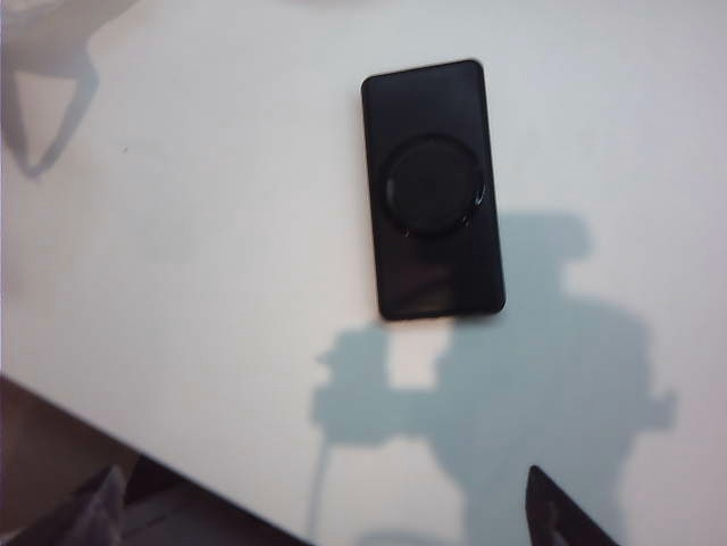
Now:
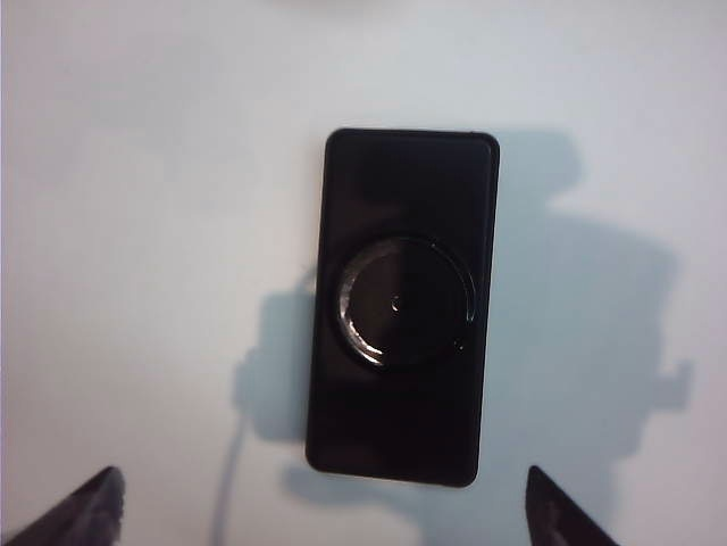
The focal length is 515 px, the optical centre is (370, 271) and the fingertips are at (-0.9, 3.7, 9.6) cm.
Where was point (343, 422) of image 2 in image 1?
[401, 278]
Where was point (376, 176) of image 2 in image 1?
[399, 102]
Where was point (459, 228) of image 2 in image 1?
[462, 125]
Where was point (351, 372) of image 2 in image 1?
[402, 242]
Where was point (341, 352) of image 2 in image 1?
[393, 229]
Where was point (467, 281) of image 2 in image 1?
[473, 160]
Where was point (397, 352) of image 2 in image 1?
[432, 219]
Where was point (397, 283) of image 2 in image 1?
[425, 172]
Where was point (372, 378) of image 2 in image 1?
[417, 243]
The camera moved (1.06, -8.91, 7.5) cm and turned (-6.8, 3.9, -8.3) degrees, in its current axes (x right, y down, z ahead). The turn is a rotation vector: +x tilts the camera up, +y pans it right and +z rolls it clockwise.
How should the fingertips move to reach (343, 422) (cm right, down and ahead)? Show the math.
Match in image 1: (401, 278)
Lens distortion: small
With the camera's turn undone = (401, 278) rotated by (6.8, -3.9, 8.3) degrees = (369, 219)
Shift in y = 219 - 422 = -203 px
Pixels from centre = 219 - 271 = -52 px
Depth = (focal length * move down - pixels from centre * move ahead) / shift = (515 * (-8.91) - (-52) * 7.5) / (-203) = (-4588.65 - (-390)) / (-203) = -4198.65 / (-203) = 20.7 cm
Right of the camera = (x - centre x) * depth / focal length = (343 - 370) * 20.7 / 515 = -1.1 cm
Down from the camera = (y - centre y) * depth / focal length = (422 - 271) * 20.7 / 515 = 6.1 cm
Offset = (right, down, depth) - fingertips = (-1.1, 6.1, 20.7) - (-0.9, 3.7, 9.6) = (-0.2, 2.4, 11.1) cm
Between the fingers? no
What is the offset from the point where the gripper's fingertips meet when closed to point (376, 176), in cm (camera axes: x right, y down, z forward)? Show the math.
Match in image 1: (399, 102)
Lens distortion: small
With the camera's turn undone = (399, 102) rotated by (6.8, -3.9, 8.3) degrees = (394, 36)
Shift in y = 36 - 176 = -140 px
Pixels from centre = 36 - 271 = -235 px
Depth = (focal length * move down - pixels from centre * move ahead) / shift = (515 * (-8.91) - (-235) * 7.5) / (-140) = (-4588.65 - (-1762.5)) / (-140) = -2826.15 / (-140) = 20.2 cm
Right of the camera = (x - centre x) * depth / focal length = (376 - 370) * 20.2 / 515 = 0.2 cm
Down from the camera = (y - centre y) * depth / focal length = (176 - 271) * 20.2 / 515 = -3.7 cm
Offset = (right, down, depth) - fingertips = (0.2, -3.7, 20.2) - (-0.9, 3.7, 9.6) = (1.1, -7.4, 10.6) cm
Between the fingers? no
